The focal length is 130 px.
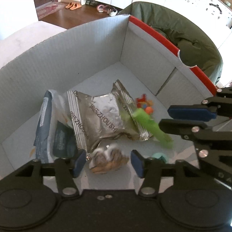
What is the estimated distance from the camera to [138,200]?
0.168 ft

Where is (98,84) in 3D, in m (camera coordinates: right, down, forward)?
(-0.030, -0.055, 0.225)

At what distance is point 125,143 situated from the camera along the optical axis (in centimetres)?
19.2

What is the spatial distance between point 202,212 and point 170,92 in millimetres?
188

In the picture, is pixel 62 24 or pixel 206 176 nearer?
pixel 206 176

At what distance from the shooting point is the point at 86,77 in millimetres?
220

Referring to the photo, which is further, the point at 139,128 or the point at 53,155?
the point at 139,128

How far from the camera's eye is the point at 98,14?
161.3 centimetres

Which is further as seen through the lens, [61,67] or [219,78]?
[219,78]

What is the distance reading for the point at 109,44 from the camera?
0.191 m

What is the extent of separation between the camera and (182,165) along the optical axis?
8.4 centimetres

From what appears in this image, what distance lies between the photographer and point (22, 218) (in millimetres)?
30

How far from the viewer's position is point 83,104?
168 millimetres

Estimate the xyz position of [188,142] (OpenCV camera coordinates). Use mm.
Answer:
(128, 45, 207)

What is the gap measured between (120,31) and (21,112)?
0.194 metres

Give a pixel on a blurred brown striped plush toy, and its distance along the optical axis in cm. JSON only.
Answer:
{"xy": [108, 160], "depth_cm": 14.3}

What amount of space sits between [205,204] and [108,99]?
0.495ft

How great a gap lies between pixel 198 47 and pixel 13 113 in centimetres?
58.1
